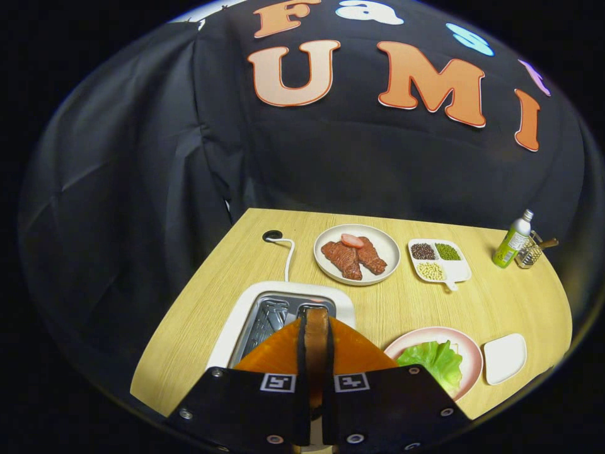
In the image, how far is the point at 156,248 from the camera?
0.615m

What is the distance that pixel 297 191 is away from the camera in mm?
788

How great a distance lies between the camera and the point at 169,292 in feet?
2.226

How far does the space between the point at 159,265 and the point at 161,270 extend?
2.4 cm

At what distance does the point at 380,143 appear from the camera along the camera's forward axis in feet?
1.864

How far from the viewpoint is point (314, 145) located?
2.131ft

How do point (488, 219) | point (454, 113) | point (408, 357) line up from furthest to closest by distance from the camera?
point (488, 219) > point (454, 113) > point (408, 357)

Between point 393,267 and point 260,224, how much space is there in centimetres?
38.1

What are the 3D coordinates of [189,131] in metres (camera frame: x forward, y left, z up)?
(0.597, 0.419, 0.403)

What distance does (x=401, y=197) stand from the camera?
655 millimetres

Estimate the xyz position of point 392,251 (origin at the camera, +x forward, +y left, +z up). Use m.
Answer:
(0.451, -0.211, -0.066)

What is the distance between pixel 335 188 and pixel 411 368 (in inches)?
27.82

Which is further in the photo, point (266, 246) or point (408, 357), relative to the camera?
point (266, 246)

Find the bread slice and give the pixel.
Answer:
(316,327)

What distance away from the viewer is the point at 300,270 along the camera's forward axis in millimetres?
430

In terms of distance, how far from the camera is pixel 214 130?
658 mm

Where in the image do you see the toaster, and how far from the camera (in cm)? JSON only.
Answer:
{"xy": [285, 309], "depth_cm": 19.1}

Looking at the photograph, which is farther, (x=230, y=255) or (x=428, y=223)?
(x=428, y=223)

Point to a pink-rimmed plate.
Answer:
(471, 353)

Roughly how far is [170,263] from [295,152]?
666 millimetres
